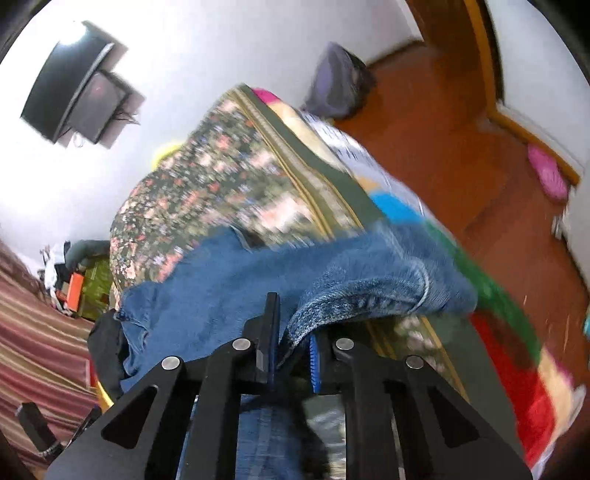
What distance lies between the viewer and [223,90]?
1.08 m

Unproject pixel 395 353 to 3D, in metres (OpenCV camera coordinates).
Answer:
(0.064, 0.064, 0.113)

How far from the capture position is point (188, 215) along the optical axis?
0.44 m

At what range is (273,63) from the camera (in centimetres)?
104.6

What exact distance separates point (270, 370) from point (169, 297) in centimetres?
23.0

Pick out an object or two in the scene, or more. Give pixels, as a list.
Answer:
- colourful blanket [498, 351]

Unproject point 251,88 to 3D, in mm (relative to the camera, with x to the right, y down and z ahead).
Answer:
(-111, -485, 577)

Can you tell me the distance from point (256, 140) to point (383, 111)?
0.88 metres

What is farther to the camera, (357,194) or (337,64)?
(337,64)

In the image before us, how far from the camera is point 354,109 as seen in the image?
3.516ft

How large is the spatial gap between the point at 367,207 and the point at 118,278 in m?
0.73

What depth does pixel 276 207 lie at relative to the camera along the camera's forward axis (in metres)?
0.24

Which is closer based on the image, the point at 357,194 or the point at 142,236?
the point at 357,194

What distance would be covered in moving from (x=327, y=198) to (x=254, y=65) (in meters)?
1.31

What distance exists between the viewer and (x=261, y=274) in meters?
0.17

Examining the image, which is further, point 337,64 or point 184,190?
point 337,64

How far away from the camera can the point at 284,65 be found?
1.08 m

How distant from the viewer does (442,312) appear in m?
0.11
